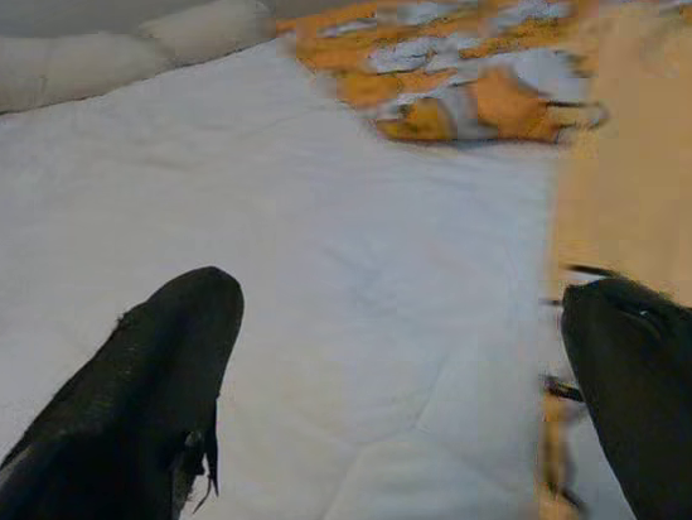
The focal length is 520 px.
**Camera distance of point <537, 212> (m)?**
0.442 meters

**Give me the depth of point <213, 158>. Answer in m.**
0.701 meters

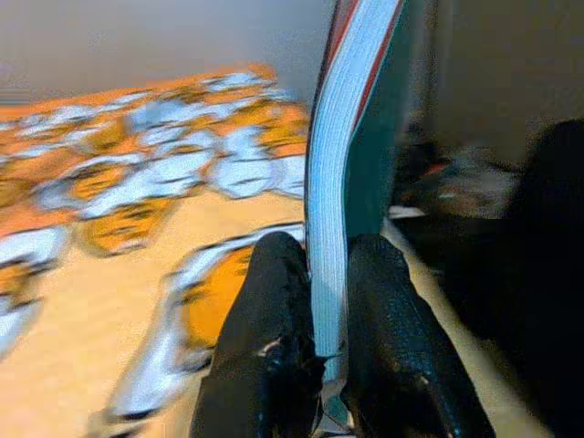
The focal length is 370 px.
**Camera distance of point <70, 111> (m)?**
1.037 meters

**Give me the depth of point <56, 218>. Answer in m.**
0.530 meters

